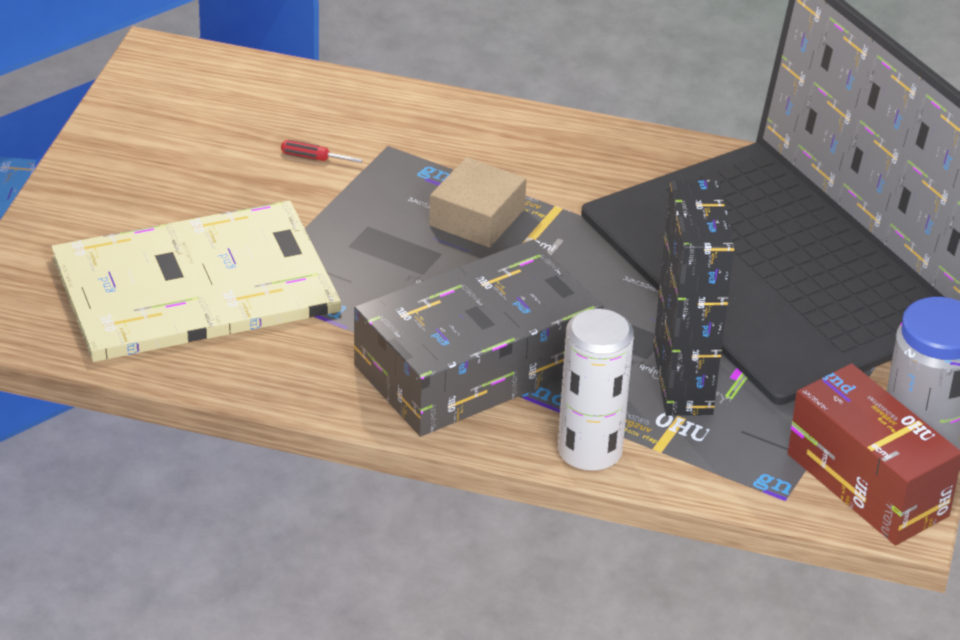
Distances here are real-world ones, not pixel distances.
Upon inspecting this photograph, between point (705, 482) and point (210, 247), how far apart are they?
502 millimetres

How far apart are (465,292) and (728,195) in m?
0.328

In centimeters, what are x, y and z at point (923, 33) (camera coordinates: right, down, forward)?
(70.8, -45.7, 419.8)

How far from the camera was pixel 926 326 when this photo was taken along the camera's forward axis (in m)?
2.084

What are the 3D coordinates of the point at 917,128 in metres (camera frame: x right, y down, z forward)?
(0.378, -0.166, 2.275)

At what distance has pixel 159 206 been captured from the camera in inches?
93.96

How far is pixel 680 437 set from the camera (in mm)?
2173

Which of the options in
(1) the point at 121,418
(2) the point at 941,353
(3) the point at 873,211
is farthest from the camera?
(1) the point at 121,418

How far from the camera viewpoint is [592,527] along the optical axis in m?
3.310

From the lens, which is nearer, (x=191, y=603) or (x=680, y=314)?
(x=680, y=314)

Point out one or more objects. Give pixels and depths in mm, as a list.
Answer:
- screwdriver (311,151): 2440 mm
- box (874,454): 2061 mm

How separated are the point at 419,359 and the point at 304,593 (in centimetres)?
112.1

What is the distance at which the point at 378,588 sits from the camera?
3216mm

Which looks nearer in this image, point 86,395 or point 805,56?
point 86,395

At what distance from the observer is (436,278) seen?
221.8 cm

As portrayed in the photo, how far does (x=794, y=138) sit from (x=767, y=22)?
181.6 cm

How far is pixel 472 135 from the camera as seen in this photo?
8.161 ft

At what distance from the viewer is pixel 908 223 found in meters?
2.314
